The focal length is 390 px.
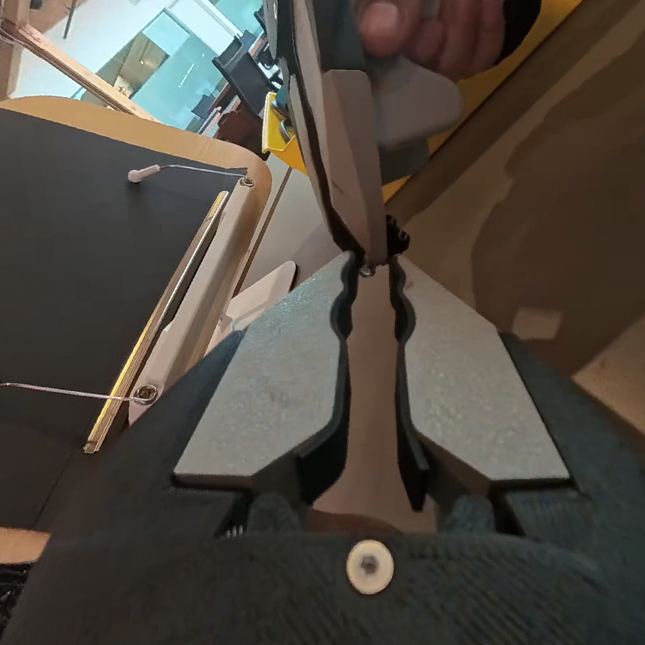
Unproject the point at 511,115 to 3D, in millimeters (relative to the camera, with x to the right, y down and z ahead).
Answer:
(129, -141, 240)

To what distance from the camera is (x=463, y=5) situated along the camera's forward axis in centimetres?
14.6

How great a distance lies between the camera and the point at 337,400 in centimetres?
7.9

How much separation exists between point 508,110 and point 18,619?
12.19 inches

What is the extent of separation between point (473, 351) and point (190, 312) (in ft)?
0.679

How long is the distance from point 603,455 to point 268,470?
2.24 inches

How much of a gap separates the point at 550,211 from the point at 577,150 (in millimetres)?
39

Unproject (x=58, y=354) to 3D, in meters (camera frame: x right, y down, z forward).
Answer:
(-0.149, 0.016, 0.252)

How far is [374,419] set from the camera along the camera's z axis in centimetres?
21.7

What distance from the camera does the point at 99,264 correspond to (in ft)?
0.948

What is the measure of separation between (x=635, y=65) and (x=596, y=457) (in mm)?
229

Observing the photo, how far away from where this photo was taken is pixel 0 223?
296 mm

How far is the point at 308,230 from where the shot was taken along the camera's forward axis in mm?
436

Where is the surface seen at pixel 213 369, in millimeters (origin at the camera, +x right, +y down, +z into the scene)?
(-22, 9, 89)

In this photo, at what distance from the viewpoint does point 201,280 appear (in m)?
0.272

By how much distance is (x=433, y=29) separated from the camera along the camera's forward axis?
0.150 meters

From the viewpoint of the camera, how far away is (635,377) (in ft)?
0.400
